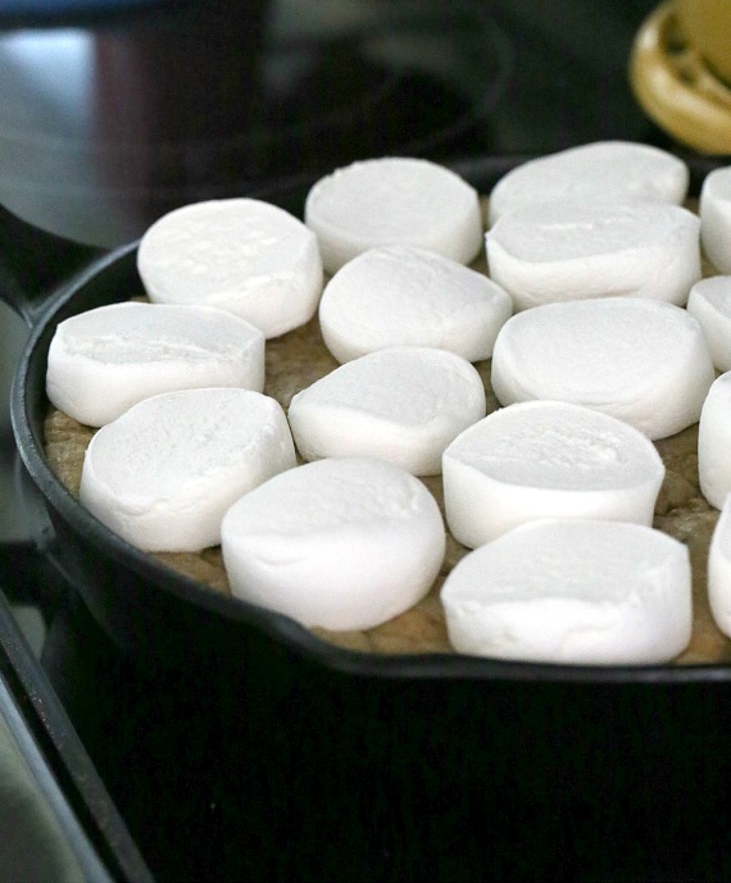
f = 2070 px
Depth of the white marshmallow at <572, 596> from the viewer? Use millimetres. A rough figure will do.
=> 303 mm.
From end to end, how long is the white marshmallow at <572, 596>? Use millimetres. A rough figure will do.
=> 37 mm.
